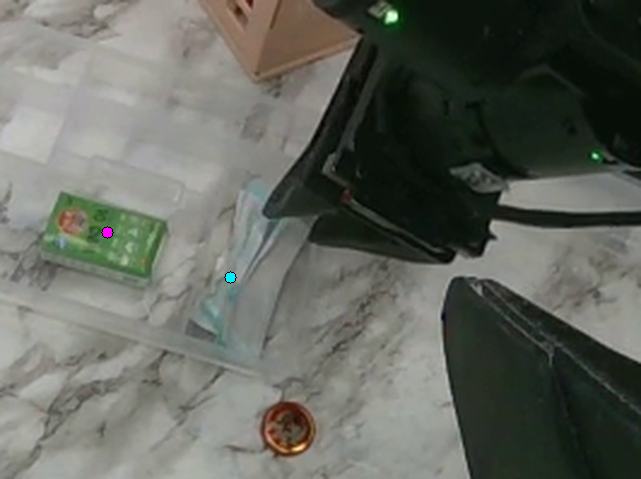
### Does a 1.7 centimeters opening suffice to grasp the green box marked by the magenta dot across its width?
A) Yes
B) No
B) No

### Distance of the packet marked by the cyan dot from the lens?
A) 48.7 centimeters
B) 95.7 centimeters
A) 48.7 centimeters

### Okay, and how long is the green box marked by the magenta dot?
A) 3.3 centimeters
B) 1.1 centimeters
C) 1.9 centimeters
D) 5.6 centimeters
D) 5.6 centimeters

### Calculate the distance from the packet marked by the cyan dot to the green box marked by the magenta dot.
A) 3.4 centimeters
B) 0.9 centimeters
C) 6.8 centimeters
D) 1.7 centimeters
C) 6.8 centimeters

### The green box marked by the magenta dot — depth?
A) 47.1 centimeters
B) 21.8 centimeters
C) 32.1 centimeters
A) 47.1 centimeters

